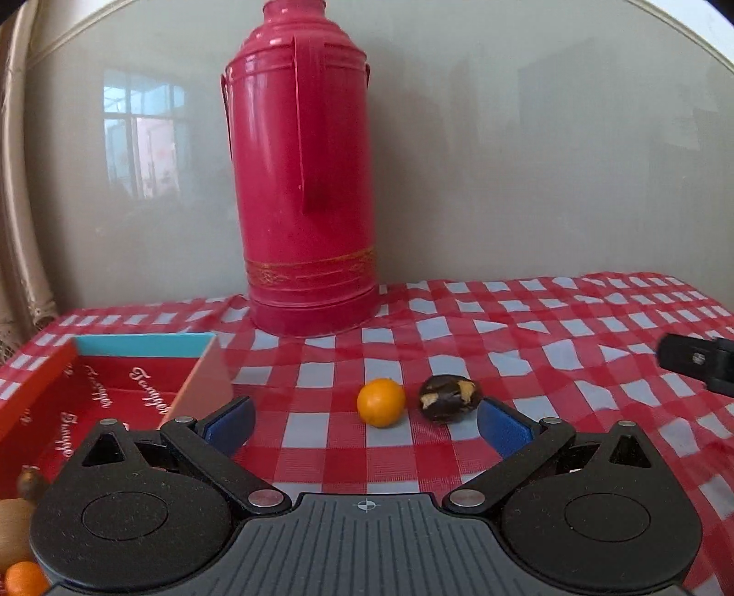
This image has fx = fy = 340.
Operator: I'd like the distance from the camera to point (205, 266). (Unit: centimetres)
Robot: ~47.3 centimetres.
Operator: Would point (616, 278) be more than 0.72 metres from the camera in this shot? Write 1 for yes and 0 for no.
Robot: 0
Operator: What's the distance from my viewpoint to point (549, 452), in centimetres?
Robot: ~7.3 centimetres.
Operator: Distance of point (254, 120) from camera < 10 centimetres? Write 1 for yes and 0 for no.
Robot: 0
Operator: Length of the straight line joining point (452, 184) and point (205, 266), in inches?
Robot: ~14.8 inches.
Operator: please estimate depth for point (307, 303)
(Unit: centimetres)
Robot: ~33.1 centimetres.
